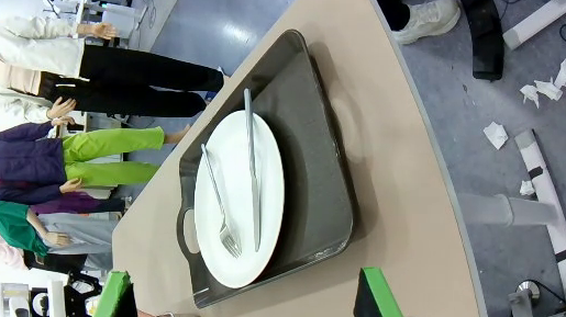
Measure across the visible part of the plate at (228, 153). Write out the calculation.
Real size ≈ 26.0 cm
Edges: (239, 111), (239, 287)
Size in pixels = 287 - 111 = 176 px
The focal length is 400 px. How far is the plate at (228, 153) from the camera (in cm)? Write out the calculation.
Distance from the camera = focal length · real size / size in pixels = 400 · 26.0 / 176 = 59.1 cm
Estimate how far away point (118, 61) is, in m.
2.066
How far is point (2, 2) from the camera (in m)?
3.988
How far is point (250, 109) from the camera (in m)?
0.538
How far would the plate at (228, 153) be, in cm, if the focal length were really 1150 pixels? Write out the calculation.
Distance from the camera = focal length · real size / size in pixels = 1150 · 26.0 / 176 = 169.9 cm
